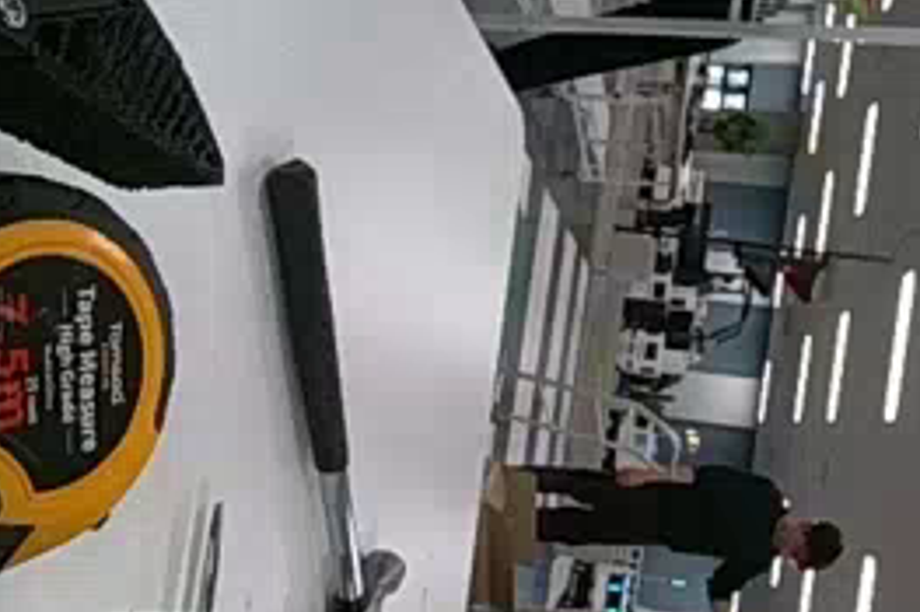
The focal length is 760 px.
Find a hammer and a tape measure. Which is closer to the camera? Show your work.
Hammer: at (372, 571), depth ≈ 41.7 cm
Tape measure: at (22, 299), depth ≈ 13.8 cm
Depths: 13.8 < 41.7
Closer to the camera: tape measure
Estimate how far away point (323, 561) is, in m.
0.38
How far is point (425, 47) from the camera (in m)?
0.42
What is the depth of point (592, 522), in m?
3.68
